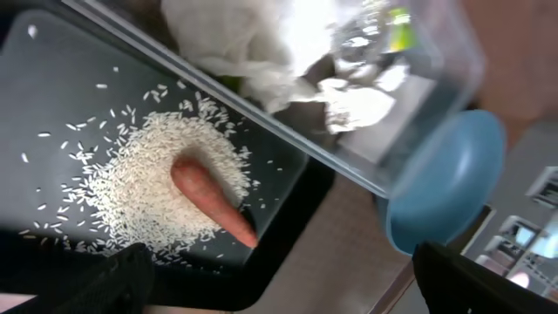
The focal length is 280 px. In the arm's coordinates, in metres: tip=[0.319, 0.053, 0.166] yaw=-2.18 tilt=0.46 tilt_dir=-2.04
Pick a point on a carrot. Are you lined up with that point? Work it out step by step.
Carrot: at (194, 181)
Going straight down, the gripper lands at: (190, 126)
Error right in the picture: about -0.006 m
Error up in the picture: about -0.037 m
Picture right, in the arm's axes = (cos(yaw), sin(yaw)) = (cos(-2.18), sin(-2.18)) = (-0.572, -0.820)
Picture up, in the arm's axes = (-sin(yaw), cos(yaw)) = (0.820, -0.572)
Move = error right * picture right + error up * picture up = -0.006 * (-0.572, -0.820) + (-0.037) * (0.820, -0.572) = (-0.027, 0.026) m
Goal = tip + move = (0.319, 0.053) + (-0.027, 0.026) = (0.292, 0.079) m
Distance to move = sqrt((-0.027)^2 + 0.026^2) = 0.037 m
Lined up (within 0.02 m)? 0.037 >= 0.02, so no
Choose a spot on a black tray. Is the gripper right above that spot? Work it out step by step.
Black tray: at (55, 64)
Going straight down, the gripper lands at: (190, 126)
Error right in the picture: about -0.082 m
Error up in the picture: about 0.051 m
Picture right, in the arm's axes = (cos(yaw), sin(yaw)) = (cos(-2.18), sin(-2.18)) = (-0.572, -0.820)
Picture up, in the arm's axes = (-sin(yaw), cos(yaw)) = (0.820, -0.572)
Move = error right * picture right + error up * picture up = -0.082 * (-0.572, -0.820) + 0.051 * (0.820, -0.572) = (0.089, 0.038) m
Goal = tip + move = (0.319, 0.053) + (0.089, 0.038) = (0.408, 0.091) m
Distance to move = sqrt(0.089^2 + 0.038^2) = 0.097 m
Lined up (within 0.02 m)? 0.097 >= 0.02, so no
